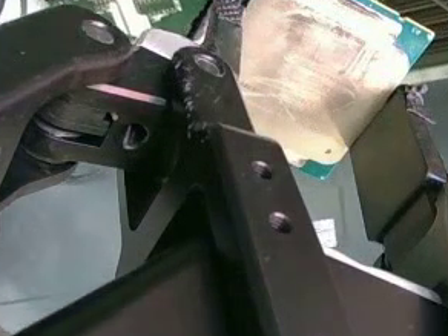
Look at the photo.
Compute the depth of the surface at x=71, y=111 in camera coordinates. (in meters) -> 0.103 meters
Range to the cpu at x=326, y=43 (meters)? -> 0.139 meters
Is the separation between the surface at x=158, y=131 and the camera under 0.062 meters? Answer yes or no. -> no
